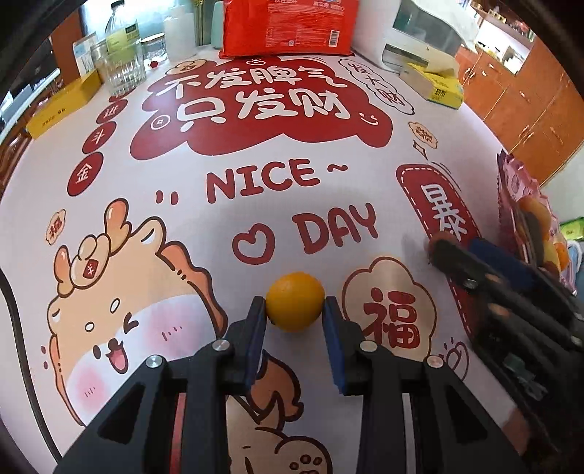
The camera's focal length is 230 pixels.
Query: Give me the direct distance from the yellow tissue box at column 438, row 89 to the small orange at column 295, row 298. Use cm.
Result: 48.6 centimeters
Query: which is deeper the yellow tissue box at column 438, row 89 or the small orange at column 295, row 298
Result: the yellow tissue box
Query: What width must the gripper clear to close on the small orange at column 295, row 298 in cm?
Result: 2.9 centimeters
